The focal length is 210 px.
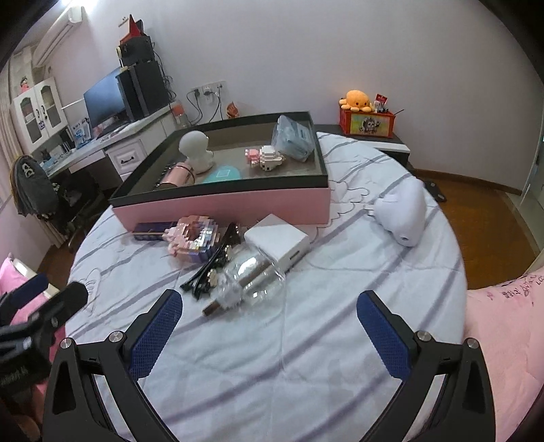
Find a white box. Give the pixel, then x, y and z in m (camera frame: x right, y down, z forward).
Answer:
(277, 241), at (0.008, 0.008, 0.188)

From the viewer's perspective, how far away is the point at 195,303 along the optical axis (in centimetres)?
17.5

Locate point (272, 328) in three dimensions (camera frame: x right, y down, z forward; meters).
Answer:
(0.003, 0.074, 0.151)

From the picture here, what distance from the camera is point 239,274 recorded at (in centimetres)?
17.5

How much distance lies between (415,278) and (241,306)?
0.525ft

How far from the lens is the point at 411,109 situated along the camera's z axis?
104.3cm

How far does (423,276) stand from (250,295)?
0.163 metres

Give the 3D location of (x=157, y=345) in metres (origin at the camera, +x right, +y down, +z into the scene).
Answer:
(-0.050, 0.050, 0.075)

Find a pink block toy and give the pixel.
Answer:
(192,238)

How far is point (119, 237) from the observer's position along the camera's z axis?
25.3 cm

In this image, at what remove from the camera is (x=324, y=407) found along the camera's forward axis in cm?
10.1

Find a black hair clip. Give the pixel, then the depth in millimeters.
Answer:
(211, 265), 194 millimeters

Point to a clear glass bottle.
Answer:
(250,279)

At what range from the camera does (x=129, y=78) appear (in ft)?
2.532

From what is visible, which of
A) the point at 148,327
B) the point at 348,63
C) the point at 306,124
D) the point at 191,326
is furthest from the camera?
the point at 348,63

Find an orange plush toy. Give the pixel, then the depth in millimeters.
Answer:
(357,100), 948 millimeters

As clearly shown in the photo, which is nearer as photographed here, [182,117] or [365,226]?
[365,226]

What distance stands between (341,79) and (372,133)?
1.360ft

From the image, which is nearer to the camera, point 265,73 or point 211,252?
point 211,252

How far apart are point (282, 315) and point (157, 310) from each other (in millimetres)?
102

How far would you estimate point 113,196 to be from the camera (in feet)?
0.766

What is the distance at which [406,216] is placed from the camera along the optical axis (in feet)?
0.531
